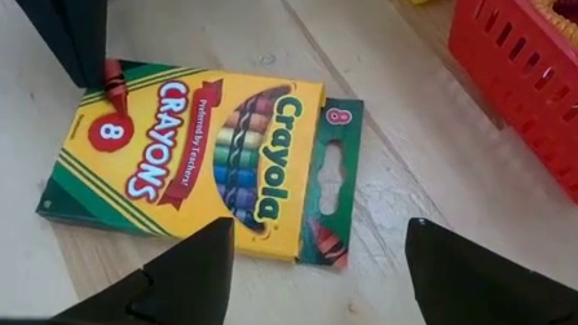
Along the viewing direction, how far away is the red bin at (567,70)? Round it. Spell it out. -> thirteen centimetres
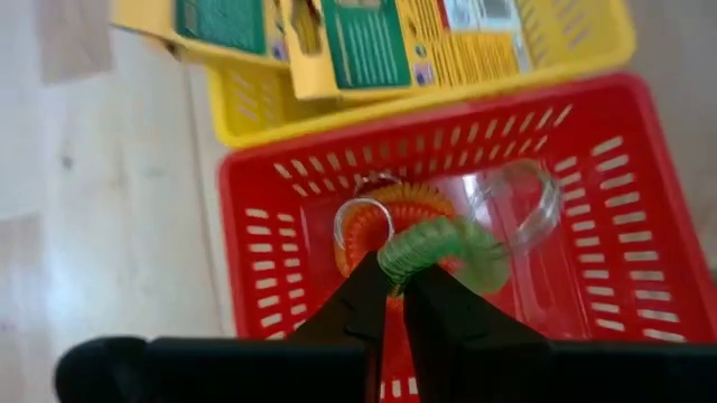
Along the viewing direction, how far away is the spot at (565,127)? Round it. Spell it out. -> fourteen centimetres
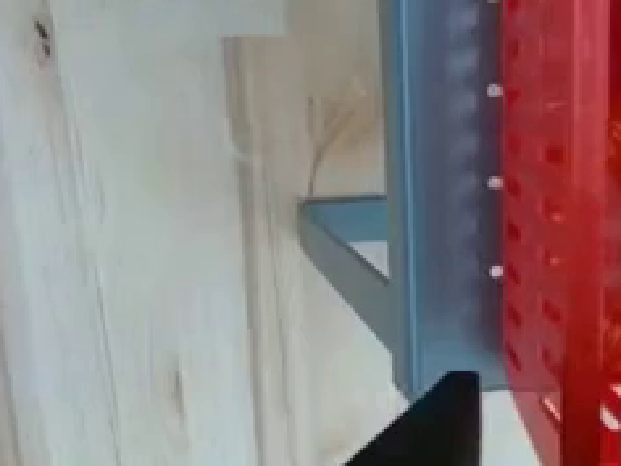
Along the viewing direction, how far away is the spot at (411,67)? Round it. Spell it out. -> fourteen centimetres
